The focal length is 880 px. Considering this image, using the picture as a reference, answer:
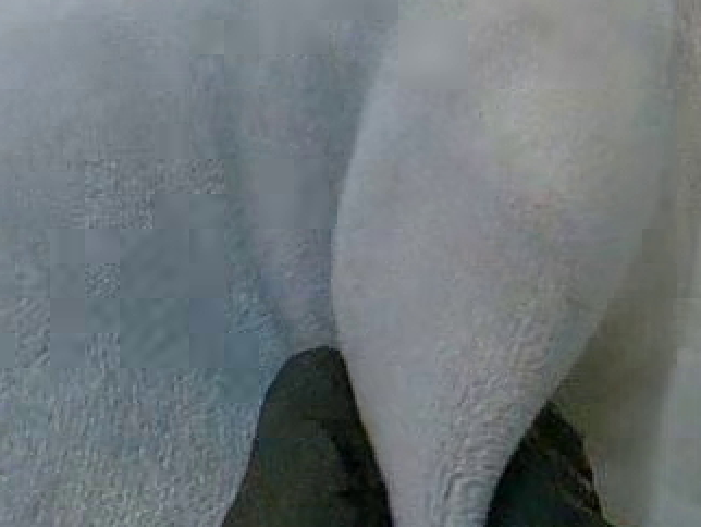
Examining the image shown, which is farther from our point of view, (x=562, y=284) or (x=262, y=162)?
(x=262, y=162)

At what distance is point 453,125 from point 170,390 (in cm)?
4.2

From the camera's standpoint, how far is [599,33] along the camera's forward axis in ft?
0.34

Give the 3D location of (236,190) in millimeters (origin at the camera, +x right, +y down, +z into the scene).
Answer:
(-14, -8, 106)

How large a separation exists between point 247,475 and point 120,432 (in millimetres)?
29

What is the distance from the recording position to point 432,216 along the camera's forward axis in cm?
8.3

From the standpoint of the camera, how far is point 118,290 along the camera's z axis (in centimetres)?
10.3

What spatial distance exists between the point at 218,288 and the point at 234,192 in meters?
0.01

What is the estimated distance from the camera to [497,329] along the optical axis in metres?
0.07

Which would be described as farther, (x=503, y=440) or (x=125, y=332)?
(x=125, y=332)

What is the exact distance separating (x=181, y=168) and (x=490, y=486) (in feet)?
0.19

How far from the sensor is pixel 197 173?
0.11 m

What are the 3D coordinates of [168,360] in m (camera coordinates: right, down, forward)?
(-0.021, 0.011, 0.100)

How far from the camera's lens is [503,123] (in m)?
0.09

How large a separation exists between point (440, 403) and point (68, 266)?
5.4 centimetres

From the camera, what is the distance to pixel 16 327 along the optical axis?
0.10m

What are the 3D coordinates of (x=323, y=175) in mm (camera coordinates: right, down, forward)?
(-3, -10, 103)

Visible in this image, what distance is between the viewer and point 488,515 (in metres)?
0.07

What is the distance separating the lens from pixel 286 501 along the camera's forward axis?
6.7 cm

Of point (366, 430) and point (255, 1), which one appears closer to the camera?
point (366, 430)
